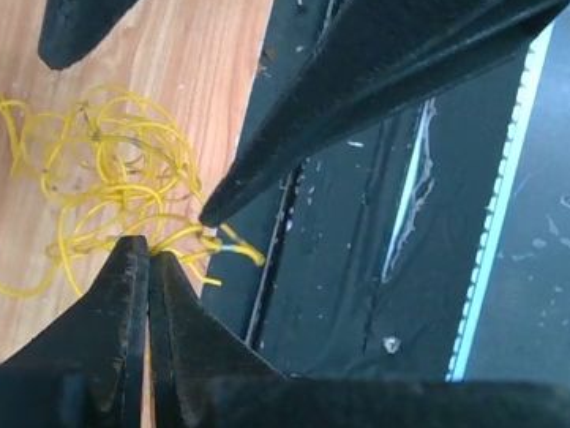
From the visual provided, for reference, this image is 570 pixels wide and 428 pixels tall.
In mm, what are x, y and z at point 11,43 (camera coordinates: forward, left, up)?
(331, 141, 89)

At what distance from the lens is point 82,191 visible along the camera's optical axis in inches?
13.89

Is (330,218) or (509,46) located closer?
(509,46)

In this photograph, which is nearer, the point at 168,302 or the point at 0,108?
the point at 168,302

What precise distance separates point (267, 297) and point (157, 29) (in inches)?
6.42

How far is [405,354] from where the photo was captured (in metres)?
0.422

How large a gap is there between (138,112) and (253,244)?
100 mm

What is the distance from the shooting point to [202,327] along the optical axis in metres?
0.097

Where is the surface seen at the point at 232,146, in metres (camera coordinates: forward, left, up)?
(0.378, 0.030, 0.038)

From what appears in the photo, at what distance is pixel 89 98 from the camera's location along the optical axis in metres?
0.348

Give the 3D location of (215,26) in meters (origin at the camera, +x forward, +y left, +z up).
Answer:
(0.366, 0.038, 0.102)

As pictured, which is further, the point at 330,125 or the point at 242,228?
the point at 242,228

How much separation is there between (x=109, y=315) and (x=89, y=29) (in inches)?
3.01

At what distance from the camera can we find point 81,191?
35.3 cm

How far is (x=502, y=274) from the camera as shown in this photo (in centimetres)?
43.8

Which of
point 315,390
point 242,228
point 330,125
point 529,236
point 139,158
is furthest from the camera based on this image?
point 529,236

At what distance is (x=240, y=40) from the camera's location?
372 mm

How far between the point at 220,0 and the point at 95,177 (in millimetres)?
118

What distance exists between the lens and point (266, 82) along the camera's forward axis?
38.8 centimetres

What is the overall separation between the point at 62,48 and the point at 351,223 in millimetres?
279

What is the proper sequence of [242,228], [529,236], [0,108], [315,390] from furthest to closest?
1. [529,236]
2. [242,228]
3. [0,108]
4. [315,390]

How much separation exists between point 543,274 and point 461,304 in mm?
56

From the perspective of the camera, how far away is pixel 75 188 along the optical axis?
35.2 cm
